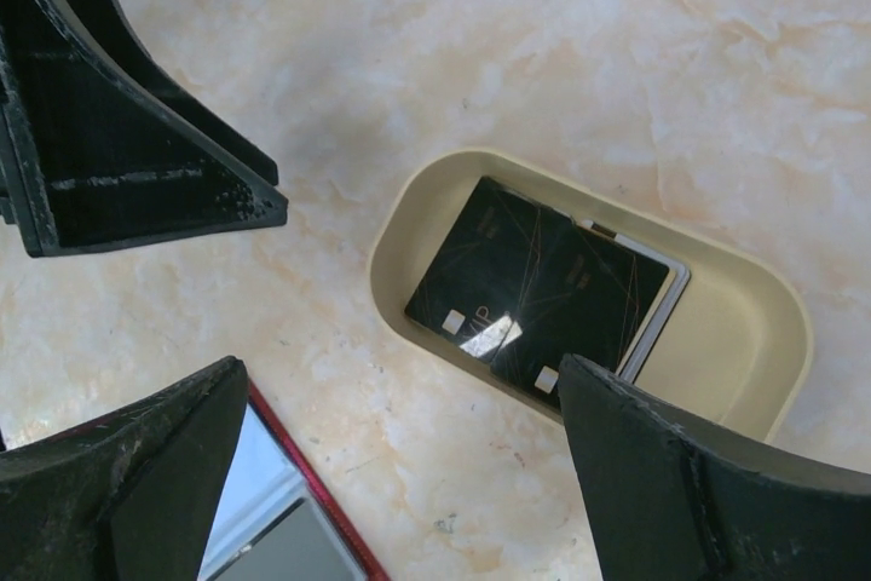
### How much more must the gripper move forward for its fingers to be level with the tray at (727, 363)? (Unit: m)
About 0.052 metres.

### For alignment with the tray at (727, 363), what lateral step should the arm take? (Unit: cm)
Right by 15.1 centimetres.

